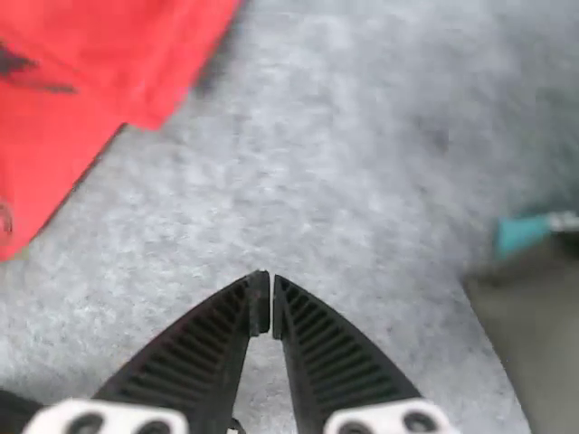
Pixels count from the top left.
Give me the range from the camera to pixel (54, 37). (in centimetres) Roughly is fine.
Around 16 centimeters

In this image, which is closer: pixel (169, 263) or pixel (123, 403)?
Pixel (123, 403)

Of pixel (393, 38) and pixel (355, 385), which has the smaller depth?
Pixel (355, 385)

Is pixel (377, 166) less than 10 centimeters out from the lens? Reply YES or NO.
NO

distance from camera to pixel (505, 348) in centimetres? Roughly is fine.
Around 16 centimeters

